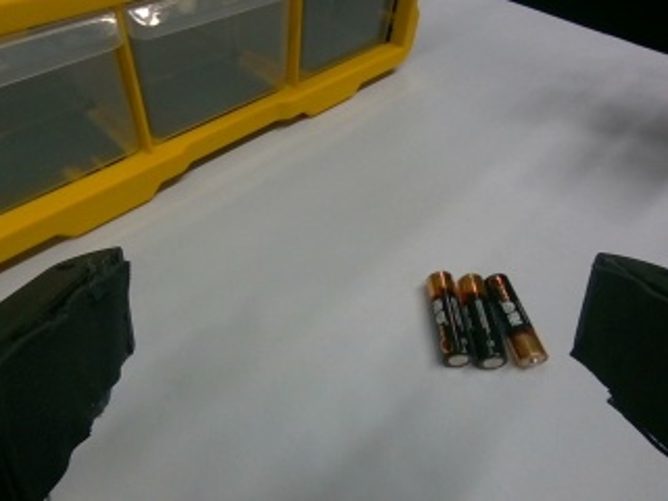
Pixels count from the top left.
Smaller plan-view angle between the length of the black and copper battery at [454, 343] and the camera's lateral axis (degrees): 87 degrees
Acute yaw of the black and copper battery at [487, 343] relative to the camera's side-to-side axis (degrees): 87 degrees
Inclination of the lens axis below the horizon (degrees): 48 degrees
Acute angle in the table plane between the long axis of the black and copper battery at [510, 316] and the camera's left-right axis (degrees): 79 degrees
